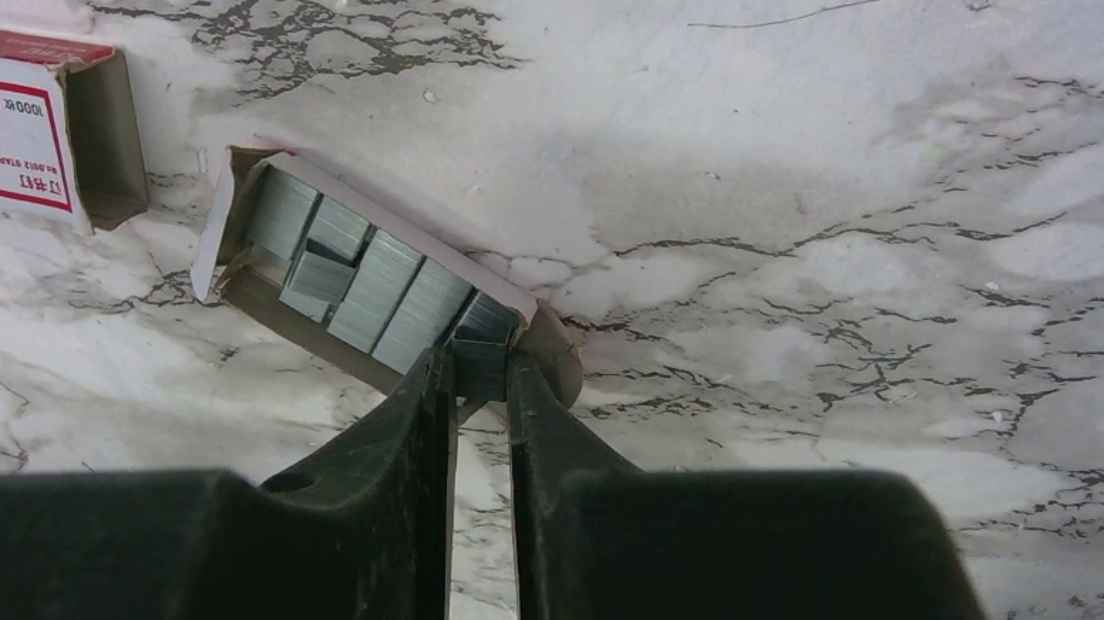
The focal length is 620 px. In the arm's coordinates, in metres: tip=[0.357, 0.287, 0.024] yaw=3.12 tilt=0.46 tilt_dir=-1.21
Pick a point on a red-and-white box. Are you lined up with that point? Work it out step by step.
Red-and-white box: pixel (16, 115)
Going straight down, the gripper lands at: (489, 345)
Gap right in the image ~ -0.097 m
Gap up in the image ~ 0.059 m
Image right, in the arm's axes = (cos(yaw), sin(yaw)) = (cos(3.12), sin(3.12)) = (-1.000, 0.022)
Image up, in the arm's axes = (-sin(yaw), cos(yaw)) = (-0.022, -1.000)
Move = gap right * image right + gap up * image up = -0.097 * (-1.000, 0.022) + 0.059 * (-0.022, -1.000) = (0.096, -0.061) m
Target = tip + move = (0.357, 0.287) + (0.096, -0.061) = (0.453, 0.226) m
Distance to move = sqrt(0.096**2 + (-0.061)**2) = 0.114 m
Lined up (within 0.02 m)? 0.114 >= 0.02, so no
